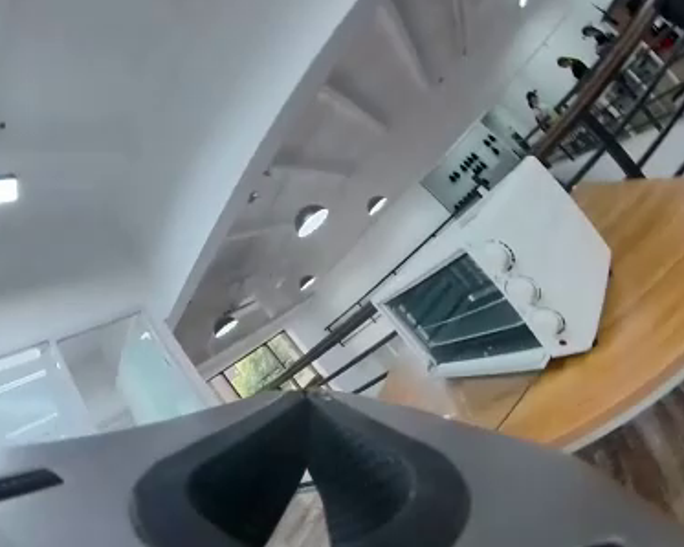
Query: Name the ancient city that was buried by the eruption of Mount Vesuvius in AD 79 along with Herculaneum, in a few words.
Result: Pompeii
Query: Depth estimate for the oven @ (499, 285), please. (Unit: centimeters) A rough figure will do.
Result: 38 cm
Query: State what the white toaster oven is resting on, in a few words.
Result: A wooden table
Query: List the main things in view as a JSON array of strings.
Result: ["toaster oven", "wooden table", "railing", "hanging lamps", "window", "glass panels", "people", "gripper"]
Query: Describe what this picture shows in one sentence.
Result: A tilted view from a gripper camera shows a white toaster oven on a wooden table beside a railing, in a bright indoor space with hanging lamps and people in the background.
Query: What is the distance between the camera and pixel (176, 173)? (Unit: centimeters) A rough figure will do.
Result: 191 cm
